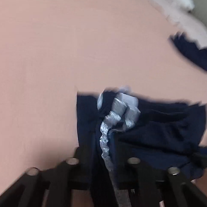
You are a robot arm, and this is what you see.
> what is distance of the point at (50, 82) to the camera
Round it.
14 cm.
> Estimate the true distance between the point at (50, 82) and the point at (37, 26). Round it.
12 cm.
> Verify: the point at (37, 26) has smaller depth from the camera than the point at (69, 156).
No.
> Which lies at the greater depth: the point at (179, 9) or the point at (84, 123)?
The point at (179, 9).
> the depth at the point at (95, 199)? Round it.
10 cm.
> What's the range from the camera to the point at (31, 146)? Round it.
11 cm.
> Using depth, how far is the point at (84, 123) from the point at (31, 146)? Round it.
6 cm.
